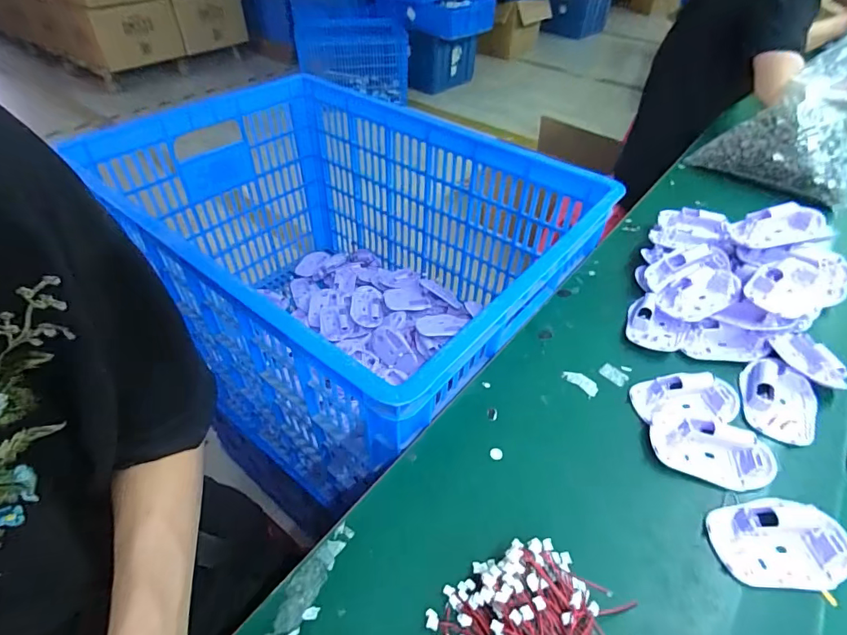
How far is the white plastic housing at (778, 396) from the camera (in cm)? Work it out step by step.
Edge pixels: (778, 359), (778, 442)
Real span ≈ 7.9 cm
Apparent span = 442 - 359 = 83 px
Focal length ≈ 440 px
Depth = focal length * real span / apparent span = 440 * 7.9 / 83 = 41.9 cm
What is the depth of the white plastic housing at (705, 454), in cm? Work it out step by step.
Edge pixels: (648, 430), (777, 473)
Real span ≈ 11.8 cm
Apparent span = sqrt((777 - 648)^2 + (473 - 430)^2) = 136 px
Depth = focal length * real span / apparent span = 440 * 11.8 / 136 = 38.2 cm
